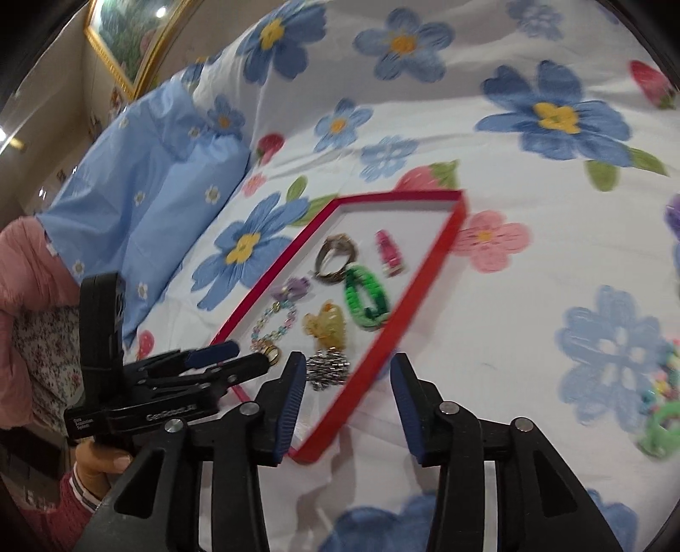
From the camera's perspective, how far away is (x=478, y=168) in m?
0.273

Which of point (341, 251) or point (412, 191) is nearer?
point (412, 191)

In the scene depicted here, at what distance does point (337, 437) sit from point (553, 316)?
0.184m

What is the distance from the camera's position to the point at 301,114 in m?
0.509

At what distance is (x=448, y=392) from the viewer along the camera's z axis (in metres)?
0.157

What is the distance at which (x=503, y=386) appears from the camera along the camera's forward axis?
0.140 metres

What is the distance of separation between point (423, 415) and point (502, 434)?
0.029m

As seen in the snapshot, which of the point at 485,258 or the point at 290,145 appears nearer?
the point at 485,258

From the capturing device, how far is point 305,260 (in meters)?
0.347

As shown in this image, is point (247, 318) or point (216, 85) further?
point (216, 85)

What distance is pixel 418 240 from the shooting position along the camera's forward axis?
26.7 cm

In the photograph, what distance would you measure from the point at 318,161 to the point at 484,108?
34.3 centimetres

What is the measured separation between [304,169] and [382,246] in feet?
1.125

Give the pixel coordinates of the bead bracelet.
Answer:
(663, 395)

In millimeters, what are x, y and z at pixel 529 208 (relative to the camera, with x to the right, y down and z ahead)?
(188, -85, 209)

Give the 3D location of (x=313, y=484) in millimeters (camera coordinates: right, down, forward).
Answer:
(-23, 136, 147)

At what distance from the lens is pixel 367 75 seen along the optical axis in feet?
1.243

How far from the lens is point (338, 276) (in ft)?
0.947
